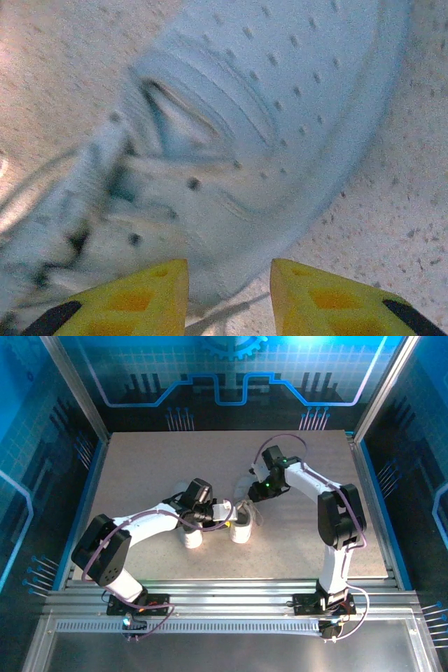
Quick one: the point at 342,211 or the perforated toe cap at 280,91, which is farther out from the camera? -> That would be the point at 342,211.
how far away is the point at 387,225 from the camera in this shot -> 130 mm.
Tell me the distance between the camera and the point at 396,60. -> About 116 mm.
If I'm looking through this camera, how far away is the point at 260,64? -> The point at 260,64 sits about 75 mm away.
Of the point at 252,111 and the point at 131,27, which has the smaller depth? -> The closer one is the point at 252,111.
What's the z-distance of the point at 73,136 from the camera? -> 186 mm or so.
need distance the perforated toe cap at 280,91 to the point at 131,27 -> ~125 mm
